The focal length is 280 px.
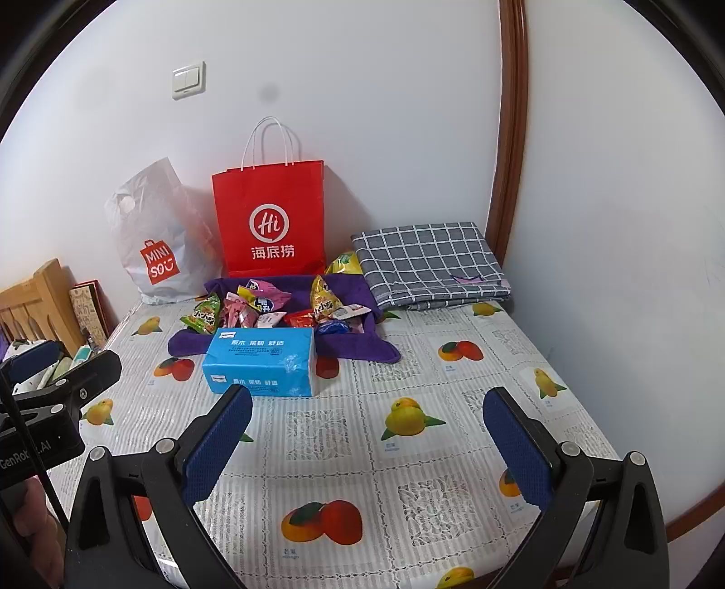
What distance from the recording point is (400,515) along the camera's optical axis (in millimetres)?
234

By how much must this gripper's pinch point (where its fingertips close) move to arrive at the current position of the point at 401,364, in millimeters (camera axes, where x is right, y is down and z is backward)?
(52, 51, -302)

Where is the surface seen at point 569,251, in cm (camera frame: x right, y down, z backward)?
(44.2, -12.6, -48.7)

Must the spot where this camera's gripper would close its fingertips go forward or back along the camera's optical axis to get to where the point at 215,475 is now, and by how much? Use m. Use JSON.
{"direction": "back", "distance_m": 0.060}

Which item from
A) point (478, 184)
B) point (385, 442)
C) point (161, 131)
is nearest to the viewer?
point (385, 442)

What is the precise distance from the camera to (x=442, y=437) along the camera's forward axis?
0.317 m

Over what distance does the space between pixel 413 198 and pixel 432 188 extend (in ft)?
0.193

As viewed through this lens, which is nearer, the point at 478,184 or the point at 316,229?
the point at 316,229

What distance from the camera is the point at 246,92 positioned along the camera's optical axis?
0.445 m

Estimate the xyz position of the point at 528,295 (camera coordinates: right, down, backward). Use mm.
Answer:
(422, -35, -649)

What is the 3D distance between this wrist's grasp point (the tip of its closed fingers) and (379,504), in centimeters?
20.7

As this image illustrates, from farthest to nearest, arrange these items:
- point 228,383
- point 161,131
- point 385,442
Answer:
1. point 161,131
2. point 228,383
3. point 385,442

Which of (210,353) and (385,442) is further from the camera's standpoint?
(210,353)

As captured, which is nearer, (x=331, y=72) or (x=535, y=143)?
(x=331, y=72)

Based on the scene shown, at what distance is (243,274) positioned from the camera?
0.587 meters

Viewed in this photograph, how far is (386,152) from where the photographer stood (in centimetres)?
59.1

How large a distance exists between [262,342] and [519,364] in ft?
1.353

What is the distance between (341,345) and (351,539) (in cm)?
28.3

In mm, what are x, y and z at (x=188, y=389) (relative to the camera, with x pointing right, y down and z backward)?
(-276, 125, -354)

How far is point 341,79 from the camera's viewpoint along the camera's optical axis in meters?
0.469

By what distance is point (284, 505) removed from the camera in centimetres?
23.6

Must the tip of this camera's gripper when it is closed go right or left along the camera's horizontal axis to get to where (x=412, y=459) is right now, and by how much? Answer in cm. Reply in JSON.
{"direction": "right", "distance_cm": 5.1}

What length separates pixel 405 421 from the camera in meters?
0.341

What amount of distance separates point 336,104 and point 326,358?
54.2 cm

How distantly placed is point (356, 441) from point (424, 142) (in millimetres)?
646

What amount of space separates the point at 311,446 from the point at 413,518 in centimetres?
14.5

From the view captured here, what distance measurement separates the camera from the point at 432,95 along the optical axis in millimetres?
517
